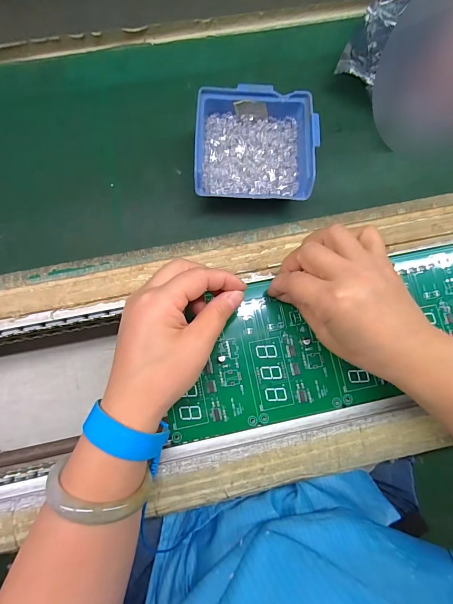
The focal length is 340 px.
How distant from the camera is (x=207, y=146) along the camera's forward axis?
305 millimetres

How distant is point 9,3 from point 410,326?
1.436ft

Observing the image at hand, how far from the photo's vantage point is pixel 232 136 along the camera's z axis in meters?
0.313

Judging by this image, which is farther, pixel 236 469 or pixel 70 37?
pixel 70 37

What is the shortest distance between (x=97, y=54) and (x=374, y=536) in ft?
1.782

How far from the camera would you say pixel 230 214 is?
316mm

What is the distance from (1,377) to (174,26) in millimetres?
431

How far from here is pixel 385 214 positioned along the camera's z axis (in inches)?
12.58

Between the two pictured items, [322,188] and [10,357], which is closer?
[322,188]

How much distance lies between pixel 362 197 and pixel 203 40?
0.786 feet

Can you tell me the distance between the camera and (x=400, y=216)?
0.321 m

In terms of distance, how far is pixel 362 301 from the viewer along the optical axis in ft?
0.749

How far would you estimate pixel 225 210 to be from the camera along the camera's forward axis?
1.038ft

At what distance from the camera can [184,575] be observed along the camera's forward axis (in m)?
0.345

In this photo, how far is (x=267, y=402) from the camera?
0.292 metres

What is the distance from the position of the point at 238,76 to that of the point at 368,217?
199 millimetres

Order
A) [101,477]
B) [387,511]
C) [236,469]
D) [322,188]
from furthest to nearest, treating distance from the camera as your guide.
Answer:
[387,511], [322,188], [236,469], [101,477]

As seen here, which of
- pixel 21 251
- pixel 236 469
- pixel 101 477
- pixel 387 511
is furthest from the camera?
pixel 387 511

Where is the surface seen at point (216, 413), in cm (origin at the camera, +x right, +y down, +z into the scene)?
(-0.9, 9.6, 28.8)

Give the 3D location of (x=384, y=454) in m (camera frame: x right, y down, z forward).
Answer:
(0.130, 0.126, 0.277)

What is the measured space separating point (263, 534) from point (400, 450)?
0.434 feet

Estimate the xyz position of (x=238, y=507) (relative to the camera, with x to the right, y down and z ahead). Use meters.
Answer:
(0.013, 0.223, 0.364)

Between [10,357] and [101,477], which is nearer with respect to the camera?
[101,477]
